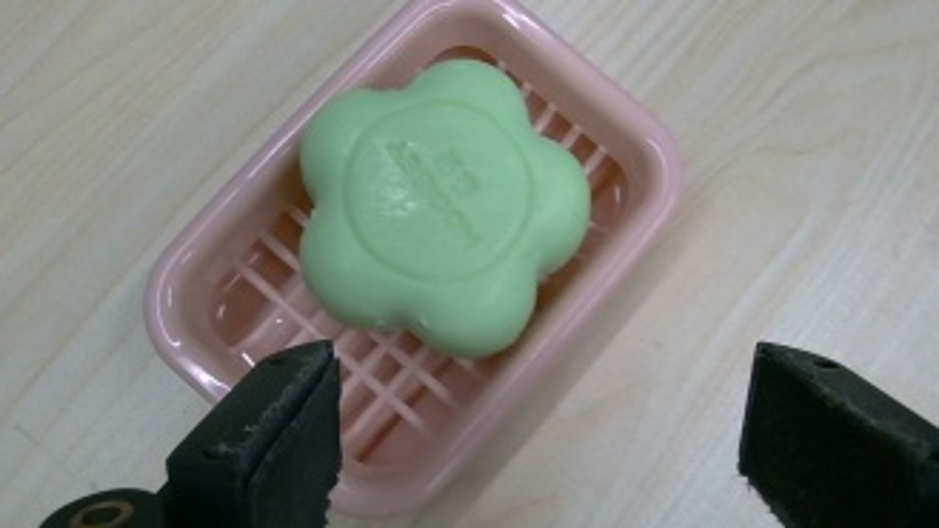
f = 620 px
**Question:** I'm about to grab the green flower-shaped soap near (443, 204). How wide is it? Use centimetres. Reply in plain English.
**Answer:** The green flower-shaped soap near (443, 204) has a width of 5.8 centimetres.

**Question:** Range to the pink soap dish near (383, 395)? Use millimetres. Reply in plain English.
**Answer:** The estimated depth of the pink soap dish near (383, 395) from the camera is 158 millimetres.

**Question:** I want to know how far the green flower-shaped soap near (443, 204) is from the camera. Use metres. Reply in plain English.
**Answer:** The green flower-shaped soap near (443, 204) has a depth from the camera of 0.127 metres.

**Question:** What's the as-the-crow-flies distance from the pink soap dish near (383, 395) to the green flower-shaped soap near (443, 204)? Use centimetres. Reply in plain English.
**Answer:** The distance from the pink soap dish near (383, 395) to the green flower-shaped soap near (443, 204) is 5.5 centimetres.

